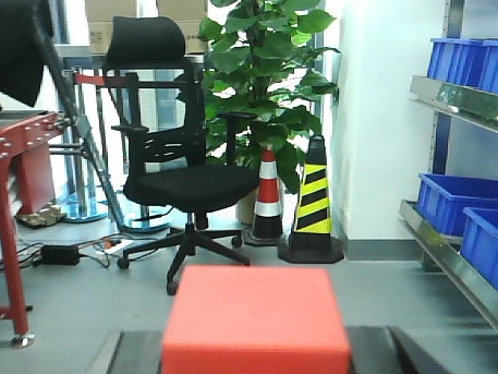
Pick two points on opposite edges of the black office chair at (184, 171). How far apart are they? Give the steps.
True span: about 109.9 cm
Opposite edges: (173, 22), (191, 254)
Span in pixels = sqrt((191 - 173)^2 + (254 - 22)^2) = 233 px
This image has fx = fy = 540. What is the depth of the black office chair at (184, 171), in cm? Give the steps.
Depth = focal length * true span / span in pixels = 540 * 109.9 / 233 = 254.7 cm
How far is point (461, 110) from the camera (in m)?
1.790
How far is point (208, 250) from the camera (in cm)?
254.3
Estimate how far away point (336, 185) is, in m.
2.922
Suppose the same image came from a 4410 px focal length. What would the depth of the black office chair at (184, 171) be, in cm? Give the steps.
Depth = focal length * true span / span in pixels = 4410 * 109.9 / 233 = 2080.1 cm
